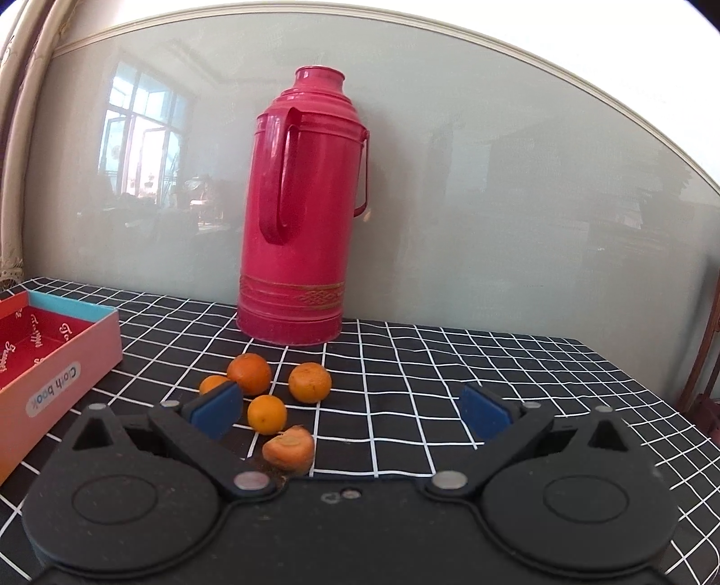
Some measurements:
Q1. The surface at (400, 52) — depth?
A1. 43.4 cm

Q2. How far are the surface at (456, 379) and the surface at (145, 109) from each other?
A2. 65.4 cm

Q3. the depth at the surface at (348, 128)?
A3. 35.0 cm

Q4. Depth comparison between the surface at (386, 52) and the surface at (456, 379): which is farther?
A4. the surface at (386, 52)

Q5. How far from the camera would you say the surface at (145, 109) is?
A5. 43.4 cm

